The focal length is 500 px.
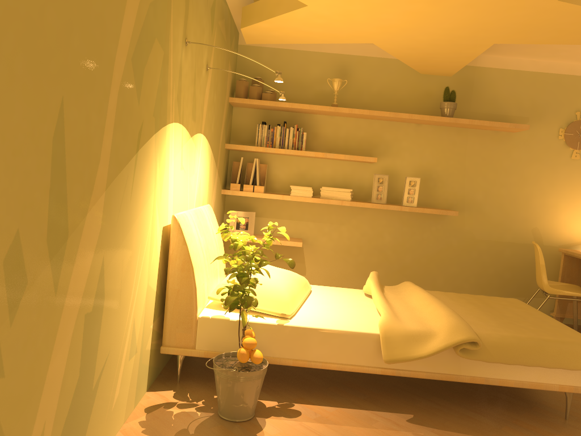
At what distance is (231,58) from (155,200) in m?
2.29

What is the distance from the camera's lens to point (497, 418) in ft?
8.50

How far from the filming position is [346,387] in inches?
111

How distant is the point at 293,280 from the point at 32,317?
1902 mm

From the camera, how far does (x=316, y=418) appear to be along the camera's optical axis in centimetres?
241

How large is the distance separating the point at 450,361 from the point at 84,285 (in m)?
1.84

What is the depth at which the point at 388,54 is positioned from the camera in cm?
460

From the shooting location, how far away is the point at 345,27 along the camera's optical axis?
131 inches

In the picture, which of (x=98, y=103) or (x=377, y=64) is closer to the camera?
(x=98, y=103)

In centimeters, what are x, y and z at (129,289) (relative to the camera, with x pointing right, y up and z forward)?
(-67, -30, 209)

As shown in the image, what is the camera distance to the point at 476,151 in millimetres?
4655

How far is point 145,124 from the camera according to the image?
6.91 ft

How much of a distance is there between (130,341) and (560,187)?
13.6ft

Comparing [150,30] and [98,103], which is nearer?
[98,103]

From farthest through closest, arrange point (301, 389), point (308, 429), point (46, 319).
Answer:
point (301, 389) → point (308, 429) → point (46, 319)

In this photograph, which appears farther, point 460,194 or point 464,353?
point 460,194

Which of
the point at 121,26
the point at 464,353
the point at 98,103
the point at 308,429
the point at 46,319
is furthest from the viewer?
the point at 464,353

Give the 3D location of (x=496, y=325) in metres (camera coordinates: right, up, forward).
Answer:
(1.14, -0.59, 2.80)

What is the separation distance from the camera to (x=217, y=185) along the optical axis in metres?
4.14

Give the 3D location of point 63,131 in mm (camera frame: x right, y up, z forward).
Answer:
(-625, 238, 1385)

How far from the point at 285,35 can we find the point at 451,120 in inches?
65.1

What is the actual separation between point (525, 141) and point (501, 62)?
0.76 metres

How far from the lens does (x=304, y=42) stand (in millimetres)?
3783
